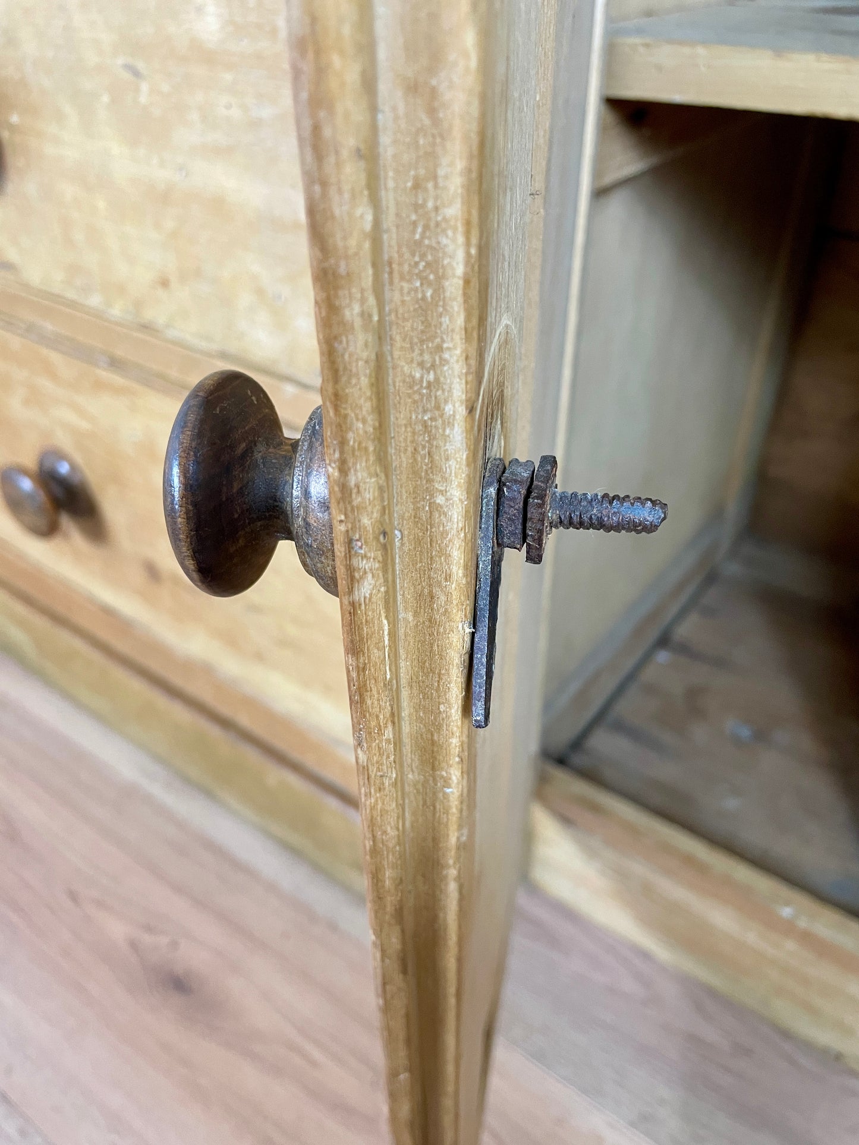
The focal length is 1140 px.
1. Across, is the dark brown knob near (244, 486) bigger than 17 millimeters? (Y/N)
Y
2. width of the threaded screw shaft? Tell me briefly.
Just about 7 millimeters.
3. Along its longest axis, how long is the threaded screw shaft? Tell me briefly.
My estimate is 20 millimeters.
